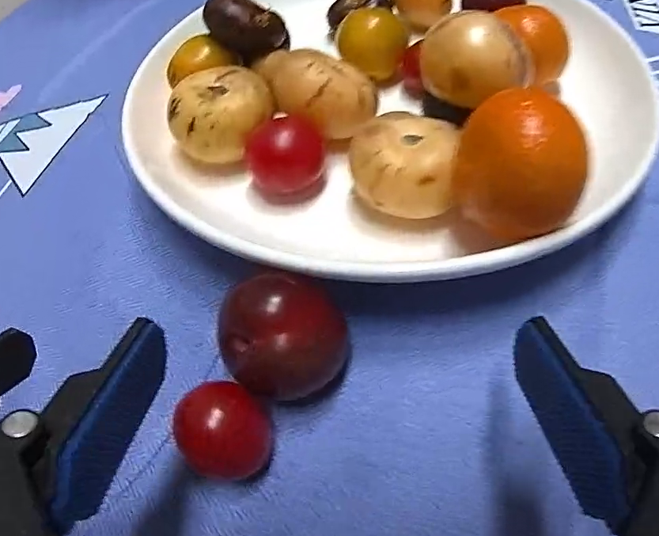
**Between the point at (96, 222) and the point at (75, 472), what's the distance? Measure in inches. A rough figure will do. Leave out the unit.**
7

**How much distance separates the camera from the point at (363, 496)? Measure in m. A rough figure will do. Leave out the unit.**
0.14

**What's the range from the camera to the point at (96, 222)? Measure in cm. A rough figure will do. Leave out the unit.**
22

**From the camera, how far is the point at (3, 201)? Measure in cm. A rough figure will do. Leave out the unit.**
24

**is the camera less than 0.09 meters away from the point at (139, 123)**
No

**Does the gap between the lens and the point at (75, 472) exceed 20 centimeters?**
No

